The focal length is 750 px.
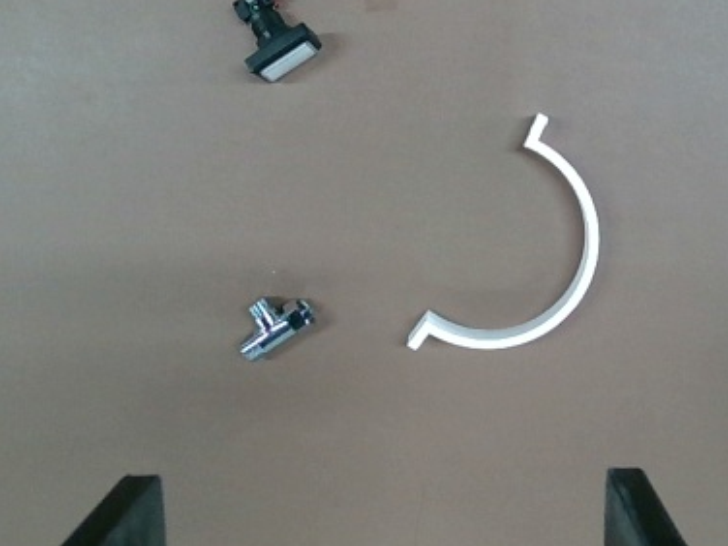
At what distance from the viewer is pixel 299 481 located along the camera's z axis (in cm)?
60.5

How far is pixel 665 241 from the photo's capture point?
534mm

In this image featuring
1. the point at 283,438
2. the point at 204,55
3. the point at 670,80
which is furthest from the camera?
the point at 283,438

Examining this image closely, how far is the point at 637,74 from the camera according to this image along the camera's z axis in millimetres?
516

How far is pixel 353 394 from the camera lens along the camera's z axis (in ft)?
1.926

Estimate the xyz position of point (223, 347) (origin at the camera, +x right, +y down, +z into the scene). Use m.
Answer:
(-0.106, 0.056, 0.595)

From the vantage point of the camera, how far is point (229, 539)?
622 mm

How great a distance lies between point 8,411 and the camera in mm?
629

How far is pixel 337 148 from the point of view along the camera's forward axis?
1.824 ft

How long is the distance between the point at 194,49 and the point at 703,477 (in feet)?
1.641

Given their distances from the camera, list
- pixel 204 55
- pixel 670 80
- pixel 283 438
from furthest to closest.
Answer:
1. pixel 283 438
2. pixel 204 55
3. pixel 670 80

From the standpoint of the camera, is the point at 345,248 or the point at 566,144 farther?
the point at 345,248

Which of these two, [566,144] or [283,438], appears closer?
[566,144]

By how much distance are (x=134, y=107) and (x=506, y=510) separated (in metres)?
0.417

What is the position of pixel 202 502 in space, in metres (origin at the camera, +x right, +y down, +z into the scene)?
(-0.125, 0.179, 0.619)

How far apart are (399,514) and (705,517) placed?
23.4 centimetres

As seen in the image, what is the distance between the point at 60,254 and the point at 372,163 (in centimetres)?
25.2

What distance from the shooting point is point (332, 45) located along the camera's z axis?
54.3cm

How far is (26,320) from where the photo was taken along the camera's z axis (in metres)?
0.613

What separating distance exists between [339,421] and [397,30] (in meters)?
0.298

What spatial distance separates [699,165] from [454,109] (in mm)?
184

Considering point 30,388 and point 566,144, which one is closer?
point 566,144

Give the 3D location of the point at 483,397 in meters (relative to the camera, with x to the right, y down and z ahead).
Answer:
(0.091, 0.094, 0.573)
